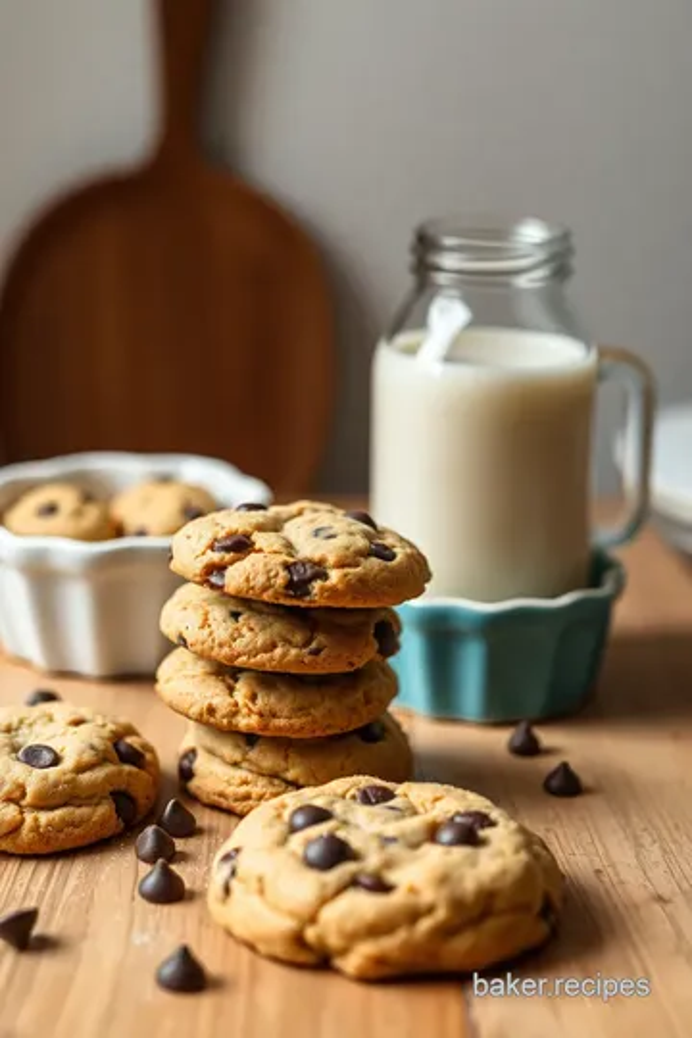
I'm about to grab the stack of cookies. How wide is it (centimeters)? No need to be exact.

9cm

Would a ruler show the glass mason jar as wider than 6cm? Write 1 for yes and 0 for no.

1

Tell me the actual length of the chocolate chip cookie at (x=387, y=881). Use centimeters. No need to be exact.

9cm

which of the jar handle at (x=635, y=435) and the chocolate chip cookie at (x=387, y=881) does the camera see from farther away

the jar handle

Depth estimate for the teal ceramic dish at (x=506, y=652), please. Use centimeters. No need to be exact.

80cm

What's the distance from my viewpoint to the glass mason jar (centimeters)? No need to be exact.

79cm

